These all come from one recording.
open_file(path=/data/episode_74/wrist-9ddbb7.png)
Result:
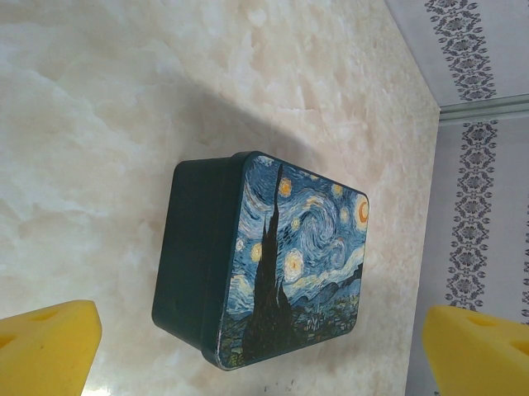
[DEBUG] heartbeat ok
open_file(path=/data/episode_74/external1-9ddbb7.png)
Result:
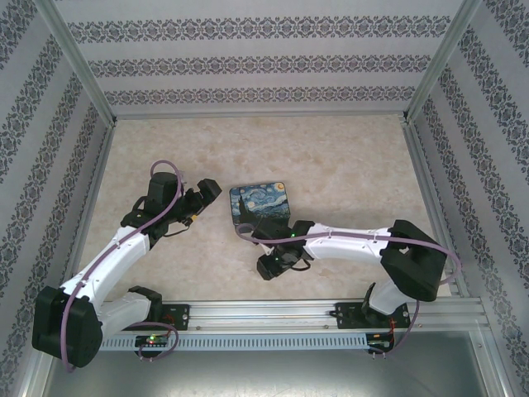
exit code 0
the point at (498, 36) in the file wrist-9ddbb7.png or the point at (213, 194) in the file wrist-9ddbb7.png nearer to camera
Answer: It looks like the point at (213, 194) in the file wrist-9ddbb7.png is nearer.
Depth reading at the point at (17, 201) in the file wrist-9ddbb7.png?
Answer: 16.9 centimetres from the camera.
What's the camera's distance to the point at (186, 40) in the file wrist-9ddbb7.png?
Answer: Roughly 24.3 centimetres.
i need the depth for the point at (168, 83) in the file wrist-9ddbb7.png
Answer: Its depth is about 23.3 centimetres.
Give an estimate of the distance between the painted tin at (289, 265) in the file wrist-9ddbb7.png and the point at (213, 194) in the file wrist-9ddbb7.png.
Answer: That's roughly 7.2 centimetres.
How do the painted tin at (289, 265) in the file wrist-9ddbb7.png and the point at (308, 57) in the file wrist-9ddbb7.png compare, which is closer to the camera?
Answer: the painted tin at (289, 265) in the file wrist-9ddbb7.png
